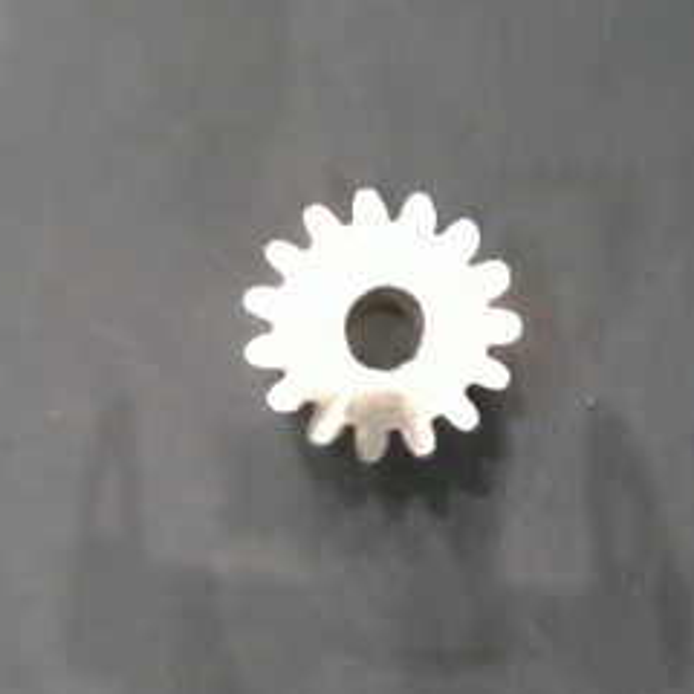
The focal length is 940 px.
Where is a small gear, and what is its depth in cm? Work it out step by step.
Pixel: (380, 264)
Opposite edges: (312, 404), (469, 223)
Span in pixels = sqrt((469 - 312)^2 + (404 - 223)^2) = 240 px
Real span ≈ 4.4 cm
Depth = focal length * real span / span in pixels = 940 * 4.4 / 240 = 17.2 cm
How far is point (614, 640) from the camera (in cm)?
19.6
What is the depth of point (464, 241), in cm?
17.2
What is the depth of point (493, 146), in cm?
19.6
